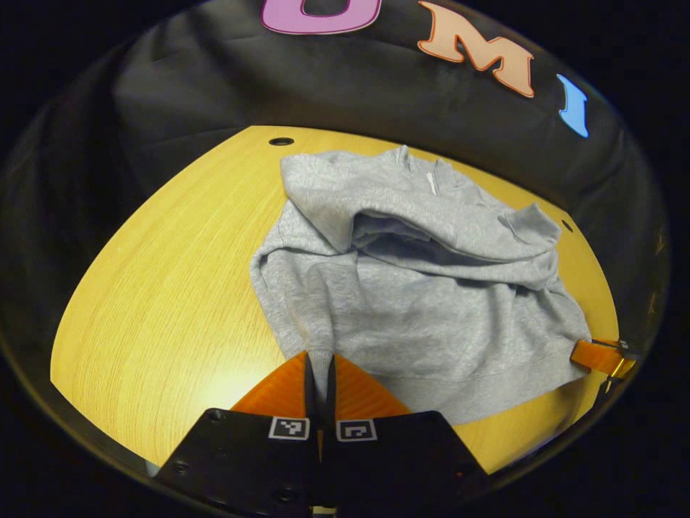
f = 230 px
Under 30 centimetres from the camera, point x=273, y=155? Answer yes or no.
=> no
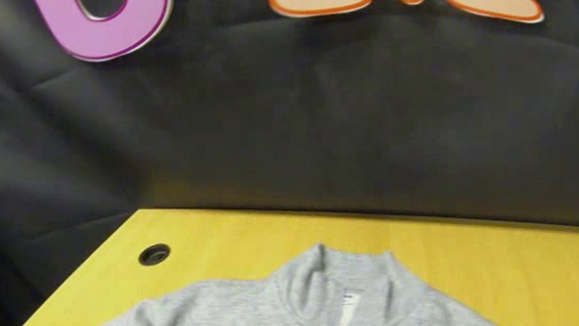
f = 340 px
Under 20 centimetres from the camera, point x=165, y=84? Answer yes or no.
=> no
